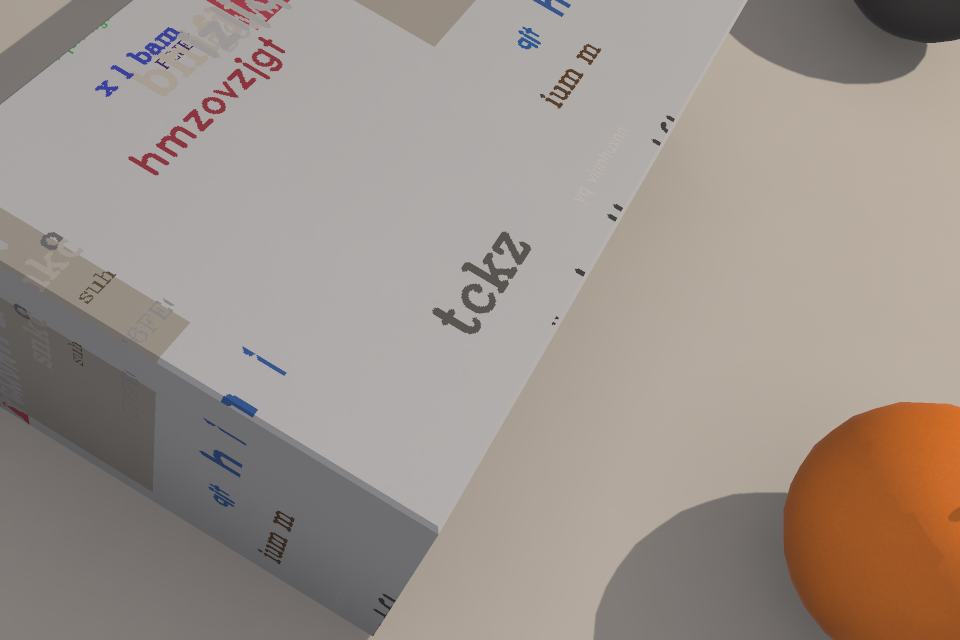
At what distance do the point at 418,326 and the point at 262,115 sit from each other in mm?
55

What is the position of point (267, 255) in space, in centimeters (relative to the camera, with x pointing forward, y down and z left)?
(18.9, -1.2, 3.8)

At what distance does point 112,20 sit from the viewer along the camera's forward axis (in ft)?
0.685

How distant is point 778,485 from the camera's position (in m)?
0.266

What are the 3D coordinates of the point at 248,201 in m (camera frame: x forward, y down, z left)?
(0.194, -0.022, 0.043)

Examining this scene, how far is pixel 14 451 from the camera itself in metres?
0.218

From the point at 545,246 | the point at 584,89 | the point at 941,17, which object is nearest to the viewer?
the point at 545,246

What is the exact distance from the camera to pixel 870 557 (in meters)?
0.211

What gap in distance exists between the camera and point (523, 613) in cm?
22.9

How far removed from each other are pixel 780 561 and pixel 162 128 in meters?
0.173

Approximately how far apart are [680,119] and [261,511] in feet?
0.646

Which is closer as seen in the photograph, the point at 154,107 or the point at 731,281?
the point at 154,107

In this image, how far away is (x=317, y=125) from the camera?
20.8 cm

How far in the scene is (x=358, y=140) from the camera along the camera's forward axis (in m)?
0.209

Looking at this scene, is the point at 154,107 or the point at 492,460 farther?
the point at 492,460

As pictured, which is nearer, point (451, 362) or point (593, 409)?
point (451, 362)

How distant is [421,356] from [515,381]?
18 mm

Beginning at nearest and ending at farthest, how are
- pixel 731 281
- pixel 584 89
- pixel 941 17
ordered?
pixel 584 89 < pixel 731 281 < pixel 941 17

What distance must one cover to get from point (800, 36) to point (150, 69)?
25.0cm

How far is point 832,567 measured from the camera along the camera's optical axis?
0.218m

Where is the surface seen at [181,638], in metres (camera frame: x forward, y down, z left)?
(0.207, 0.063, 0.059)

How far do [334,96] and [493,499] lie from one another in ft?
0.320

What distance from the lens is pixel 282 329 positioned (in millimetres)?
181
